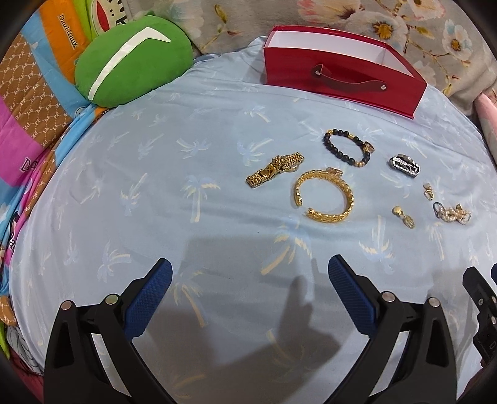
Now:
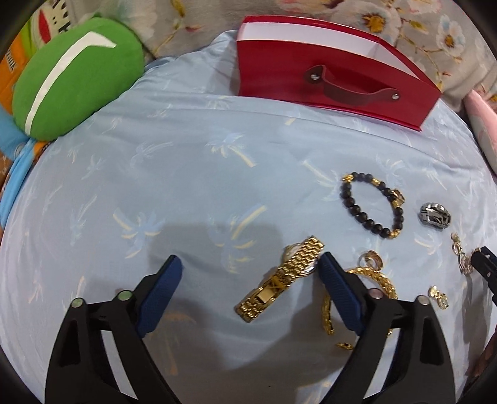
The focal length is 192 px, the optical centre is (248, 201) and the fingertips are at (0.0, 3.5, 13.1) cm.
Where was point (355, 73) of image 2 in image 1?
[349, 70]
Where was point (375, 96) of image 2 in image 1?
[363, 86]
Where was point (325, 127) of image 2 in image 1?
[321, 104]
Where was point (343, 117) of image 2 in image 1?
[339, 101]
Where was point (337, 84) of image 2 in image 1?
[332, 77]
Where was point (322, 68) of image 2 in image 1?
[321, 66]
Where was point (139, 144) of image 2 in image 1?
[195, 108]
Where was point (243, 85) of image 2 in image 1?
[268, 78]
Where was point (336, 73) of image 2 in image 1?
[332, 70]
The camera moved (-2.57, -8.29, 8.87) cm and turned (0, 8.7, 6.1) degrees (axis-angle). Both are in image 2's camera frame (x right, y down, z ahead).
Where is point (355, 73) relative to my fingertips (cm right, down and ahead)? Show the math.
Same point in image 1: (349, 70)
Lens distortion: significant, but it mostly cancels in the depth
Corrected for the turn = (349, 70) rotated by (0, -8.7, -6.1) degrees = (301, 70)
Disparity in x = 301 - 355 = -54 px
Pixels from centre = 301 - 248 = 53 px
Depth = (focal length × move right - pixels from centre × move ahead) / disparity = (192 × (-2.57) - 53 × 8.87) / (-54) = (-493.44 - 470.11) / (-54) = -963.55 / (-54) = 17.8 cm
Right of the camera ≈ 14.0 cm
Down from the camera ≈ -16.6 cm
Offset = (right, down, depth) - fingertips = (14.0, -16.6, 17.8) - (0.0, 3.5, 13.1) = (14.0, -20.1, 4.7) cm
Is that point where the fingertips would close? no
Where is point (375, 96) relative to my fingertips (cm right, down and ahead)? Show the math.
Same point in image 1: (363, 86)
Lens distortion: significant, but it mostly cancels in the depth
Corrected for the turn = (363, 86) rotated by (0, -8.7, -6.1) degrees = (315, 85)
Disparity in x = 315 - 375 = -60 px
Pixels from centre = 315 - 248 = 67 px
Depth = (focal length × move right - pixels from centre × move ahead) / disparity = (192 × (-2.57) - 67 × 8.87) / (-60) = (-493.44 - 594.29) / (-60) = -1087.73 / (-60) = 18.1 cm
Right of the camera ≈ 16.6 cm
Down from the camera ≈ -13.7 cm
Offset = (right, down, depth) - fingertips = (16.6, -13.7, 18.1) - (0.0, 3.5, 13.1) = (16.6, -17.2, 5.0) cm
Is that point where the fingertips would close? no
